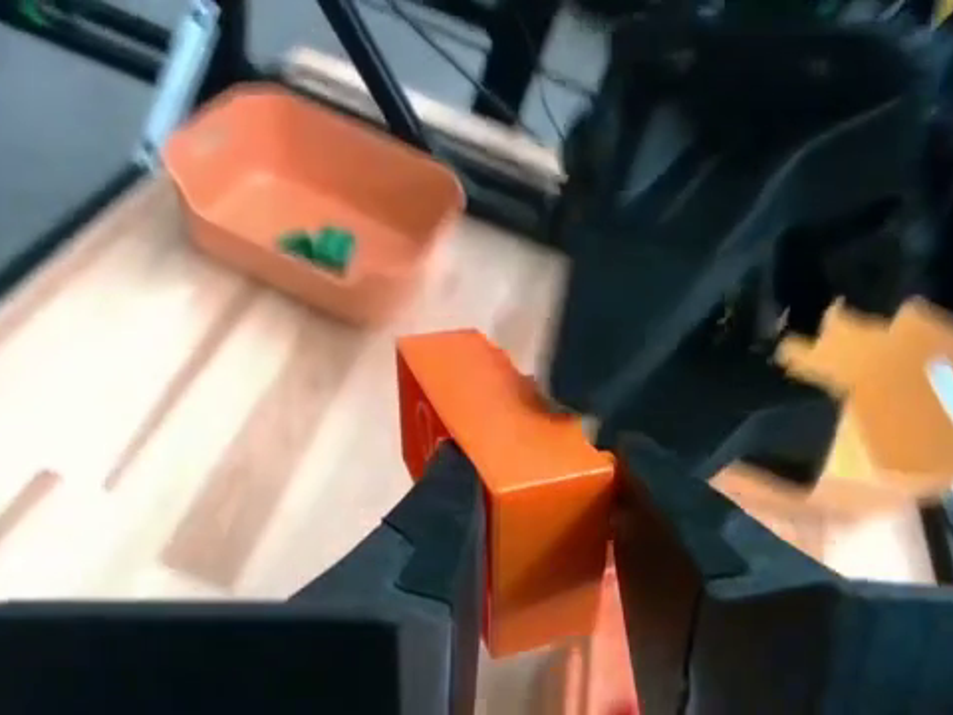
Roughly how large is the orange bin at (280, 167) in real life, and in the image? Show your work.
Actual size ≈ 22.1 cm
Edge pixels: (173, 135), (425, 255)
Size in the image = √((425 - 173)² + (255 - 135)²) = 279 px
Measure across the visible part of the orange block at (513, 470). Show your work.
Actual size ≈ 6.6 cm
Edge pixels: (451, 331), (586, 632)
Size in the image = √((586 - 451)² + (632 - 331)²) = 330 px
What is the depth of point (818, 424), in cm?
16.5
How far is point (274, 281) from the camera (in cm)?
49.5
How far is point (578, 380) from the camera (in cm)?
10.8
